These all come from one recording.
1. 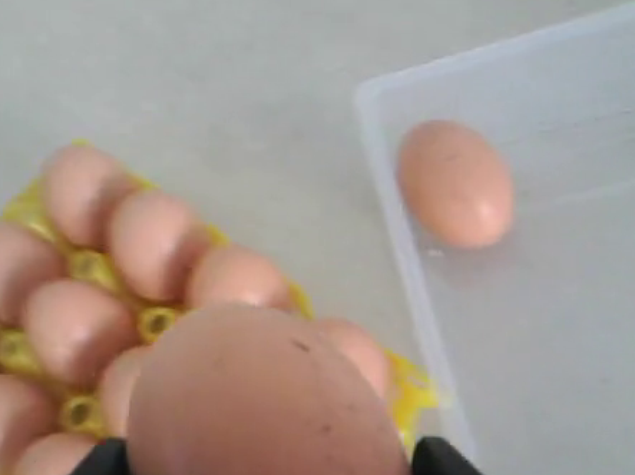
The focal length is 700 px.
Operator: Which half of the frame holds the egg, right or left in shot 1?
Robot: right
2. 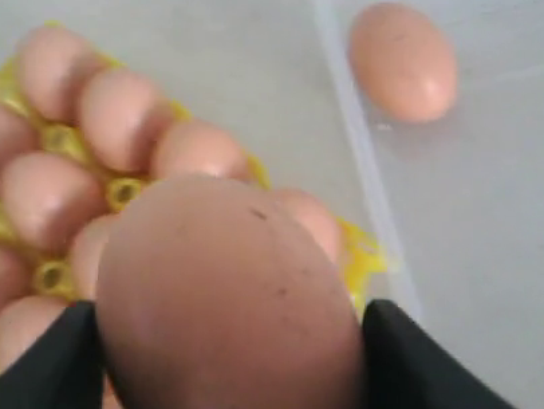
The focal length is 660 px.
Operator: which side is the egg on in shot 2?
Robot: right
